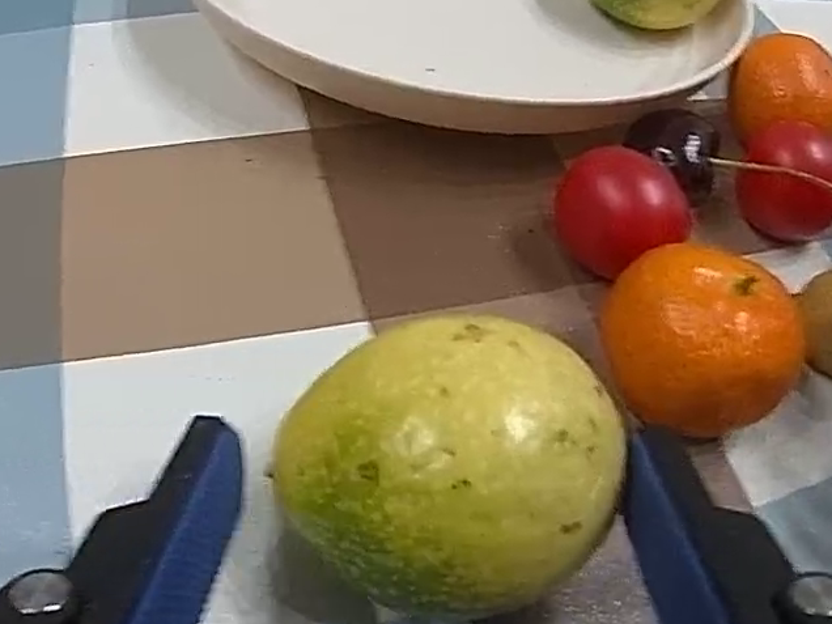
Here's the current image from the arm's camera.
If y coordinates were measured upward from the bottom edge of the photo, which of the dark cherry at x=680, y=140 or the large yellow-green fruit at x=454, y=459 would have the larger y?

the dark cherry

If the large yellow-green fruit at x=454, y=459 slid steadily rightward across the picture while the dark cherry at x=680, y=140 stayed put, would their side-to-side gap shrink at first?

yes

Suppose the robot spins its wrist half a turn around the camera's viewing axis. Would the large yellow-green fruit at x=454, y=459 then appear left or right of the dark cherry at x=680, y=140?

right

